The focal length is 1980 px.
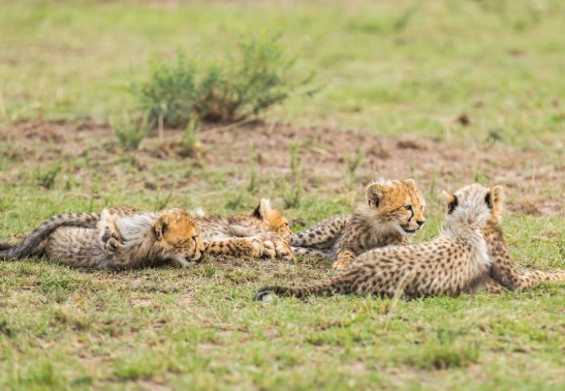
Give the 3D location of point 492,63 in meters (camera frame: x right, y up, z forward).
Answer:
(3.01, 1.89, 28.36)

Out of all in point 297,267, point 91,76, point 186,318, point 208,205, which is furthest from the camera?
point 91,76

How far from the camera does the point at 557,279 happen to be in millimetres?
12437

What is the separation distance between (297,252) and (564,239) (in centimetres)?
197

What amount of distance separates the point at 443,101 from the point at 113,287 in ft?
42.9

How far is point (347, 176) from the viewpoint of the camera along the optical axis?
61.0ft

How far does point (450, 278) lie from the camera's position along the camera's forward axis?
1189 centimetres

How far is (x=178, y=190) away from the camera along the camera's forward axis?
1777cm

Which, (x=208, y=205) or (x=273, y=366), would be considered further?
(x=208, y=205)

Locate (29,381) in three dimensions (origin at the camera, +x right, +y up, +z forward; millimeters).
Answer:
(-1194, -874, 9332)

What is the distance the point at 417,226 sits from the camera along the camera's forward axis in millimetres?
13605

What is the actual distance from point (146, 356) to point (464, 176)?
9.12m

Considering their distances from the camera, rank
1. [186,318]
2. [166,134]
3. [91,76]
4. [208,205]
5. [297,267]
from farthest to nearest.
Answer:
[91,76]
[166,134]
[208,205]
[297,267]
[186,318]

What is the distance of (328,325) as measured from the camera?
1089 centimetres

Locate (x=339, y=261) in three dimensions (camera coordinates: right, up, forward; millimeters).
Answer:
(388, -448, 13508)

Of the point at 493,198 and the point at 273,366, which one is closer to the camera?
the point at 273,366

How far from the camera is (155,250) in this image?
43.4 feet

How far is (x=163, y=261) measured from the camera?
13.5 meters

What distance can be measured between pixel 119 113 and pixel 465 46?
8768 millimetres

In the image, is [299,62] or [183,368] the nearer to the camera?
[183,368]

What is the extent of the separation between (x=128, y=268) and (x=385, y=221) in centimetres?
185

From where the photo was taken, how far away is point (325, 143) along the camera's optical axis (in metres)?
20.6

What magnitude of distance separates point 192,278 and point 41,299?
1391 millimetres
